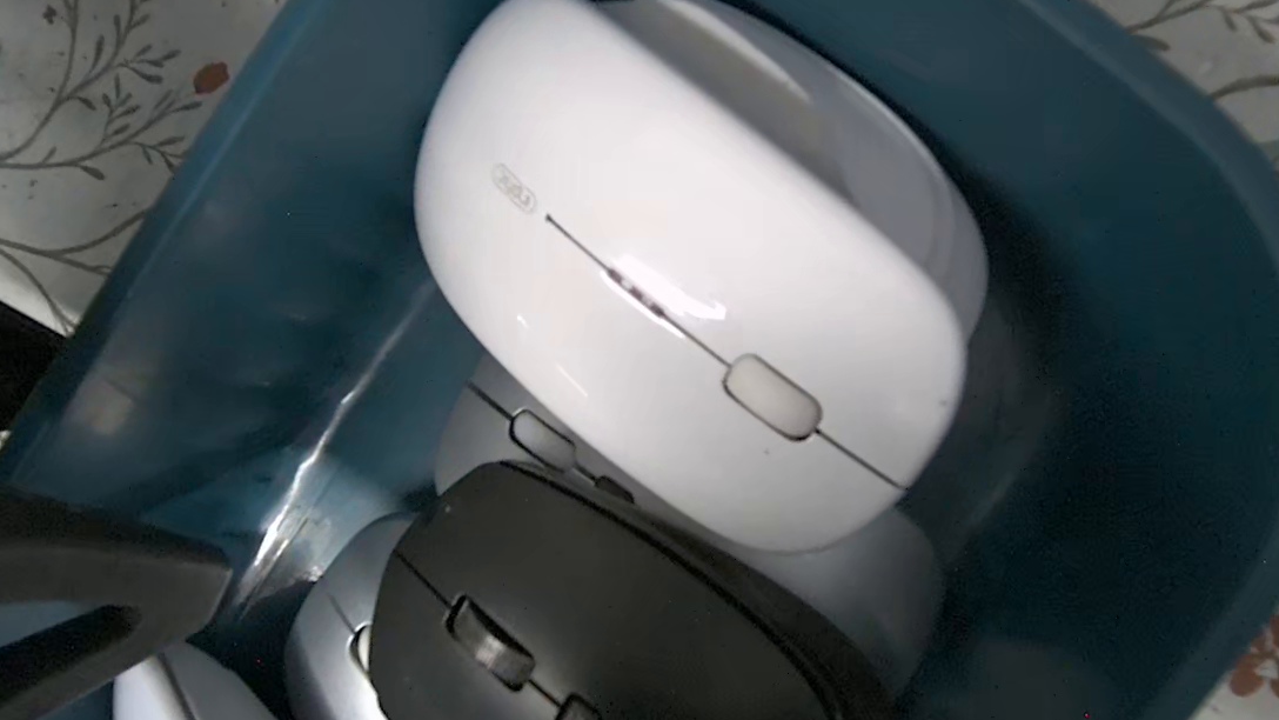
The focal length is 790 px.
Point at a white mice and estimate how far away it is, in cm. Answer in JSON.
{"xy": [662, 261], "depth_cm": 12.6}
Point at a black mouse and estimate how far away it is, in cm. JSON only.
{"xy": [638, 707], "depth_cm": 13.3}
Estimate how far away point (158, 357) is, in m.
0.138
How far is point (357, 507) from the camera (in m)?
0.186
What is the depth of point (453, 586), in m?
0.141
